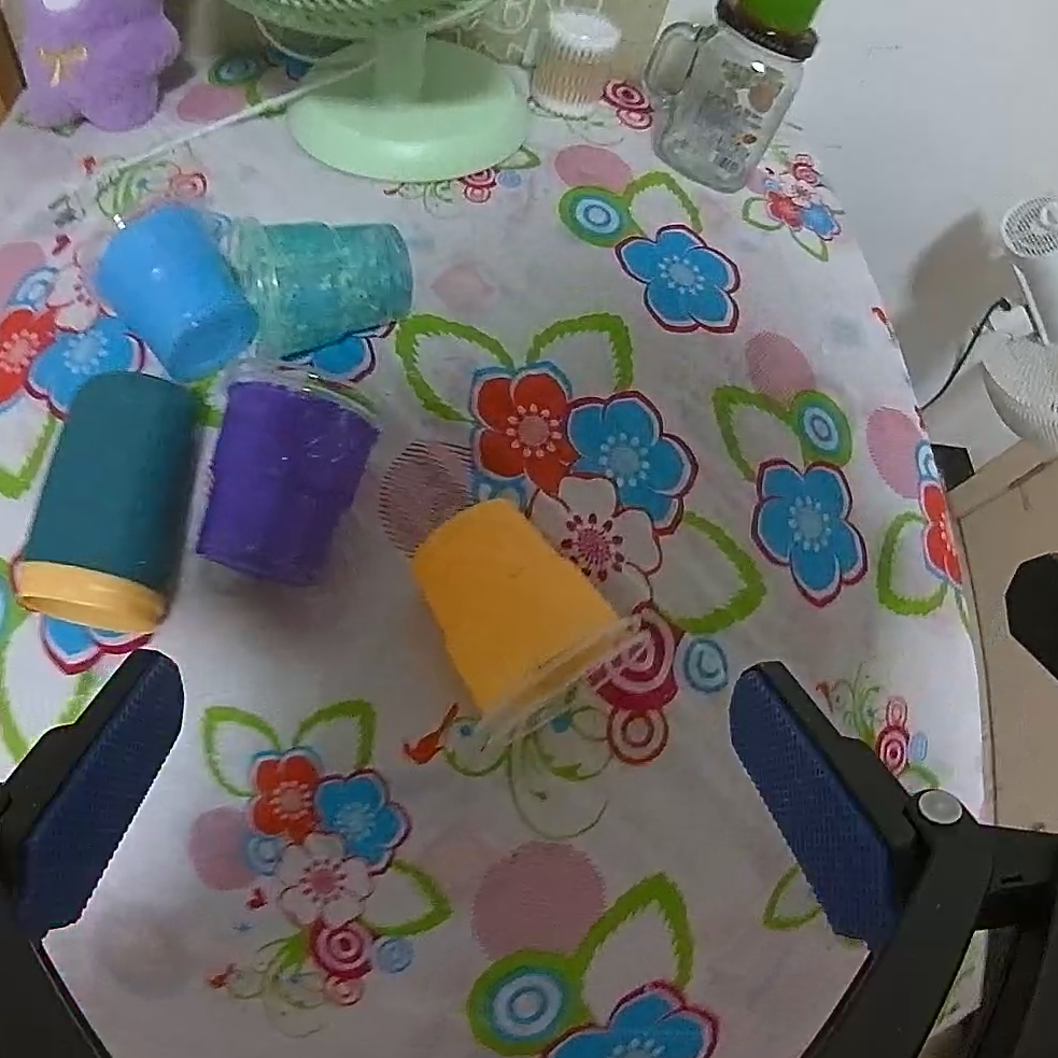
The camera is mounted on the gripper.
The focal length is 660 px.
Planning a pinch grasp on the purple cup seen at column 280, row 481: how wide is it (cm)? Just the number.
5.9

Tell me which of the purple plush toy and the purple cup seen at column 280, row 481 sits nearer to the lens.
purple cup

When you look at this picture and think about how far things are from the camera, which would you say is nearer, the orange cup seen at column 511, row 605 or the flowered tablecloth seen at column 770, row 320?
orange cup

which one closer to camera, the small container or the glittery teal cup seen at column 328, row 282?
glittery teal cup

